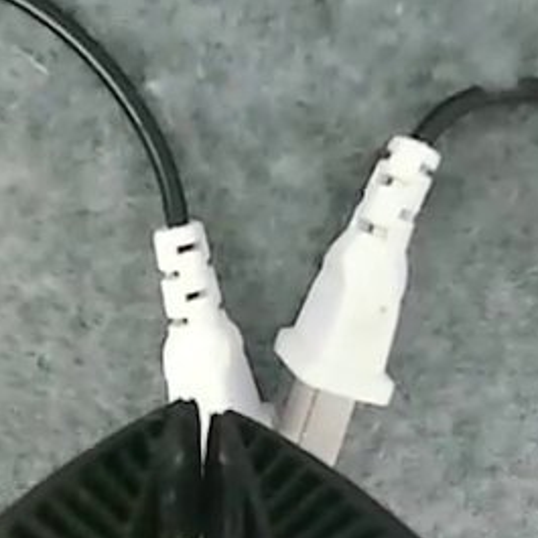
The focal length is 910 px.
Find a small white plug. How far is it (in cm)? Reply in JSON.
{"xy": [206, 366], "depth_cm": 13.7}
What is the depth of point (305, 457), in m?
0.115
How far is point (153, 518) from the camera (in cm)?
11.1
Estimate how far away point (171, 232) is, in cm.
14.0
